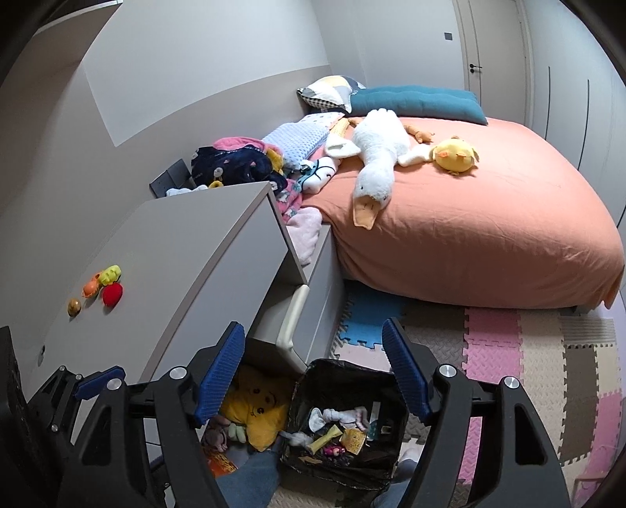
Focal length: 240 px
viewer distance to the spot at pixel (393, 232) - 0.77 metres.
the spot at pixel (221, 302) z-depth - 0.35 metres.
depth to the spot at pixel (422, 284) - 0.87 metres.
